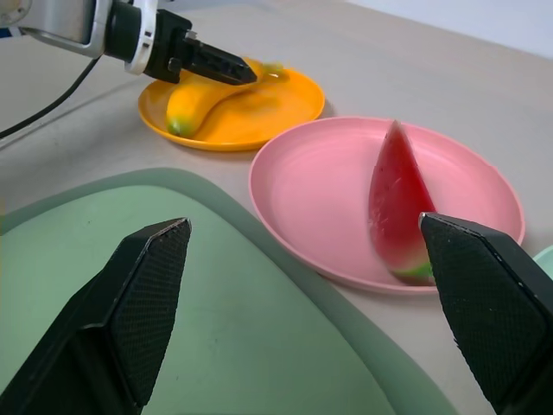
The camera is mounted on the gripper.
Between the surface at x=151, y=262 and the banana at x=194, y=99, the distance is 299 millimetres.
Seen from the camera, the banana at x=194, y=99 lies at a depth of 343 millimetres.
The photo places the surface at x=205, y=60 at a depth of 330 millimetres.
